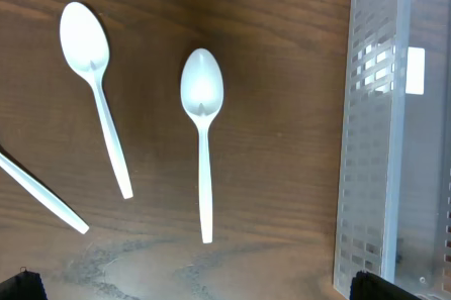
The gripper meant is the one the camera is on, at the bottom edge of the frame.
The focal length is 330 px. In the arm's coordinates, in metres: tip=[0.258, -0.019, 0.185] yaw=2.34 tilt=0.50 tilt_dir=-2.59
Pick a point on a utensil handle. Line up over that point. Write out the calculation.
Utensil handle: at (43, 195)
Going straight down, the gripper lands at: (166, 219)
Offset right in the picture ≈ -0.105 m
Offset up in the picture ≈ 0.021 m
Picture right, in the arm's axes = (cos(yaw), sin(yaw)) = (cos(2.34), sin(2.34)) = (-0.696, 0.718)
Picture up, in the arm's axes = (-sin(yaw), cos(yaw)) = (-0.718, -0.696)
Move = offset right × picture right + offset up × picture up = -0.105 × (-0.696, 0.718) + 0.021 × (-0.718, -0.696) = (0.058, -0.090) m
Target = tip + move = (0.258, -0.019) + (0.058, -0.090) = (0.316, -0.109) m
Distance to move = √(0.058² + (-0.090)²) = 0.107 m
Lined up to begin with (within 0.02 m)? 0.107 ≥ 0.02, so no
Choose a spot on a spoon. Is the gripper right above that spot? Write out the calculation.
Spoon: at (201, 84)
Going straight down, the gripper lands at: (166, 219)
Offset right in the picture ≈ 0.029 m
Offset up in the picture ≈ 0.118 m
Picture right, in the arm's axes = (cos(yaw), sin(yaw)) = (cos(2.34), sin(2.34)) = (-0.696, 0.718)
Picture up, in the arm's axes = (-sin(yaw), cos(yaw)) = (-0.718, -0.696)
Move = offset right × picture right + offset up × picture up = 0.029 × (-0.696, 0.718) + 0.118 × (-0.718, -0.696) = (-0.105, -0.061) m
Target = tip + move = (0.258, -0.019) + (-0.105, -0.061) = (0.153, -0.080) m
Distance to move = √((-0.105)² + (-0.061)²) = 0.121 m
Lined up (within 0.02 m)? 0.121 ≥ 0.02, so no
